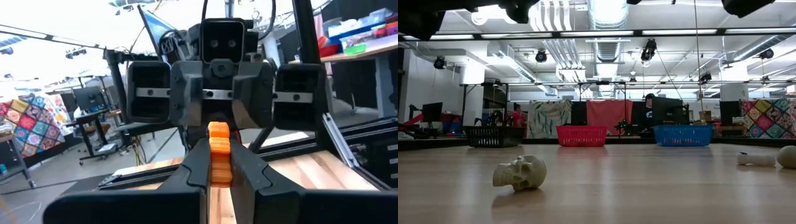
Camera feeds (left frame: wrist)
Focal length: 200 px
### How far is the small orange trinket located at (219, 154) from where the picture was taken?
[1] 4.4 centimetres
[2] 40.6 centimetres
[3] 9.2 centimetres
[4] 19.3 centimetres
[3]

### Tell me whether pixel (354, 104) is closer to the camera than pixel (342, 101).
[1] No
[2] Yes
[2]

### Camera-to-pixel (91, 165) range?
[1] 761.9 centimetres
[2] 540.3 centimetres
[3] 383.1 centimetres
[3]

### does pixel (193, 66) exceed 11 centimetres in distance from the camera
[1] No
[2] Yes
[2]

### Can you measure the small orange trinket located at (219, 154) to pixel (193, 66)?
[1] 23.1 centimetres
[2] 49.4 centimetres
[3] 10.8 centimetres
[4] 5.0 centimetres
[3]

